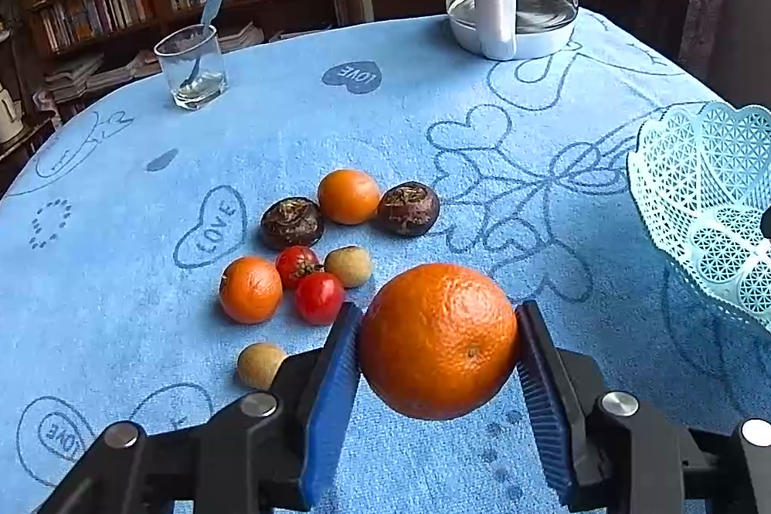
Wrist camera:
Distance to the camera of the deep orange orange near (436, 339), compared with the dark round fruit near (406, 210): closer.
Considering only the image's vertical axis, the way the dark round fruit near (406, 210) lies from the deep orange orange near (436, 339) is up.
